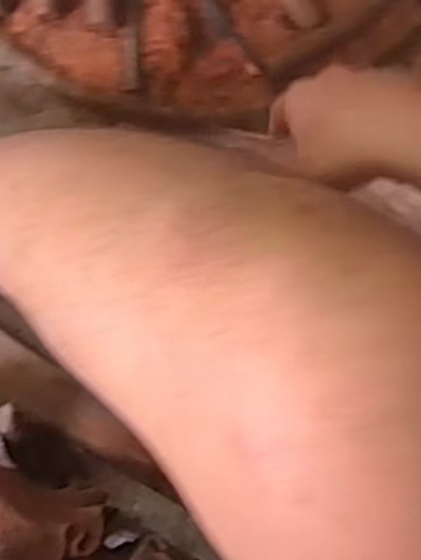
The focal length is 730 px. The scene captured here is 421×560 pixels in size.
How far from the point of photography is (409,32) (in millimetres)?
619

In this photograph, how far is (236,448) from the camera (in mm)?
203

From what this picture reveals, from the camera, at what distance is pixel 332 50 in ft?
2.018

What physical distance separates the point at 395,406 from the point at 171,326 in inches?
2.71

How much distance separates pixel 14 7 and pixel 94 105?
103 mm

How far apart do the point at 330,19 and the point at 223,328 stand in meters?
0.474

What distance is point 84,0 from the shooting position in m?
0.605

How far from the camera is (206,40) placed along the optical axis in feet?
2.021

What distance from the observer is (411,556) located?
192 mm

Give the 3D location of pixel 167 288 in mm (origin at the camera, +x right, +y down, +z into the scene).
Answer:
(-13, 3, 222)

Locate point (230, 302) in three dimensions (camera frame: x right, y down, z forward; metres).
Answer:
(0.005, 0.006, 0.205)

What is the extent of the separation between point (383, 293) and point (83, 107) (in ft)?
1.567

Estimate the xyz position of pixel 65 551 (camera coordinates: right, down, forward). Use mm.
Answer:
(-105, 197, 512)

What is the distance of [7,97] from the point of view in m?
0.636

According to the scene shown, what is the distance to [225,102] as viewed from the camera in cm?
62.0

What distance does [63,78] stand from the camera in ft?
2.011
